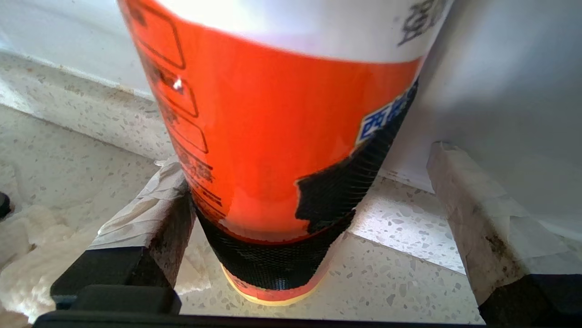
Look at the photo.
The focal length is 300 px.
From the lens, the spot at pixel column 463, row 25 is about 86 mm away.
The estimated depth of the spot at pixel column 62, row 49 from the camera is 168 mm.
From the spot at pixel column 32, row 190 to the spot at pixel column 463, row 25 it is 240 mm.
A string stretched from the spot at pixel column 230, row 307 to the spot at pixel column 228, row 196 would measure 99 mm.
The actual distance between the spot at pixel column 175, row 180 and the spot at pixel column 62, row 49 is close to 127 mm.
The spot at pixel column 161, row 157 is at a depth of 194 mm.
